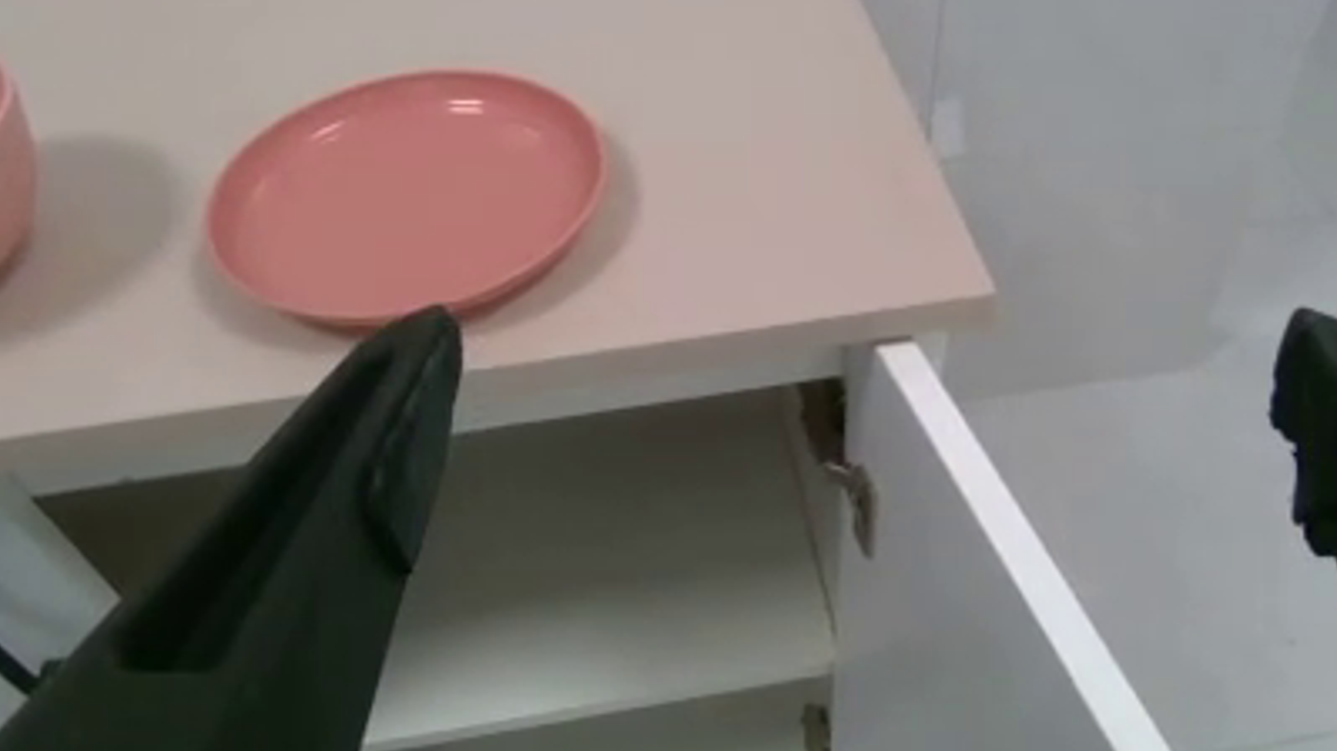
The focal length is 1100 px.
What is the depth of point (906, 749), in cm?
59.5
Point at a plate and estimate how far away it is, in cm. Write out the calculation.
Pixel: (403, 189)
Edge pixels: (210, 230), (608, 168)
Span in pixels = sqrt((608 - 210)**2 + (230 - 168)**2) = 403 px
Actual span ~ 16.8 cm
Depth = focal length * actual span / span in pixels = 1100 * 16.8 / 403 = 45.9 cm
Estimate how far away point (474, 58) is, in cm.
57.3
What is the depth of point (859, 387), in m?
0.488
